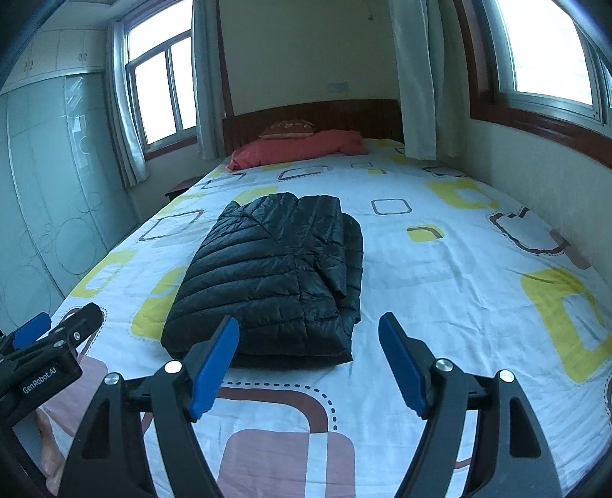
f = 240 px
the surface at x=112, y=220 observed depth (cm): 176.0
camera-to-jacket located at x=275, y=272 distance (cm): 28.7
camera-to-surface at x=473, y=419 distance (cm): 15.9
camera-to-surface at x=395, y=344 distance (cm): 9.0
